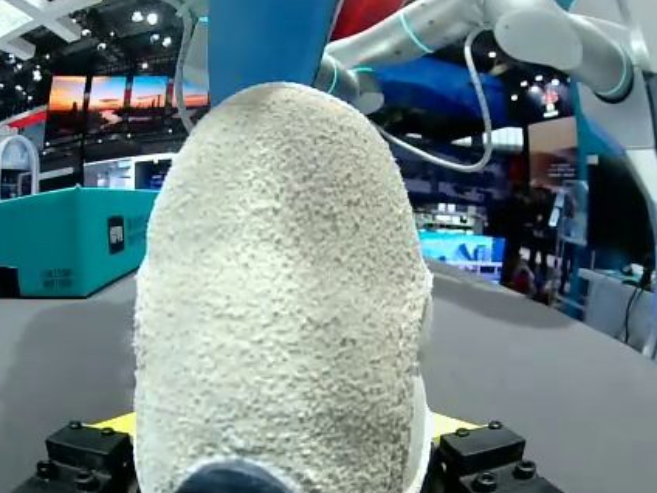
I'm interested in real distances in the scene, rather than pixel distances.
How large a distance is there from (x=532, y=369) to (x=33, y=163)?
630.7 cm

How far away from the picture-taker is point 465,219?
9.546 ft

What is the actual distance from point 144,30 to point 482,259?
5.672 meters

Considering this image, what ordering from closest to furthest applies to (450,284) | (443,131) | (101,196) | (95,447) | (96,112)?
(95,447)
(101,196)
(450,284)
(443,131)
(96,112)

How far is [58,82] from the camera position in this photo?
362.5 cm

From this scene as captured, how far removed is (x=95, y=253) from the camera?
354 mm

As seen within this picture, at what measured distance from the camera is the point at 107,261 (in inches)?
15.33

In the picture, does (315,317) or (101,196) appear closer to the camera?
(315,317)

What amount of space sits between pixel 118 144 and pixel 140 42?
181.8 centimetres

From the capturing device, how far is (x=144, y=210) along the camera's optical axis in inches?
20.92

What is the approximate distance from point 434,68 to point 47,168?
5.701 meters

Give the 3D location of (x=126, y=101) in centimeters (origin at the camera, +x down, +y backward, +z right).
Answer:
(-244.6, -414.3, -309.9)

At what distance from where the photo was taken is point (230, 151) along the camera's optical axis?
6.1 cm

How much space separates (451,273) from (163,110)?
17.014 feet

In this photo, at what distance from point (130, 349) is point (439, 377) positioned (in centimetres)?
23.0

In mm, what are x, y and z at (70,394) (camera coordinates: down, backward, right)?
(85, -138, -156)

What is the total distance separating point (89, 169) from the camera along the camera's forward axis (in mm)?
4083

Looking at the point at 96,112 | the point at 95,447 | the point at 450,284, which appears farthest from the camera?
the point at 96,112

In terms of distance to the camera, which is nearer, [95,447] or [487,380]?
[95,447]

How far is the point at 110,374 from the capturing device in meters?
0.171

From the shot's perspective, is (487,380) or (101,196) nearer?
(487,380)

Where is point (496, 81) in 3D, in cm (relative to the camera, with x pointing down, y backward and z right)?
(-206.1, -325.1, 205.2)

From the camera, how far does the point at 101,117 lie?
4040 millimetres
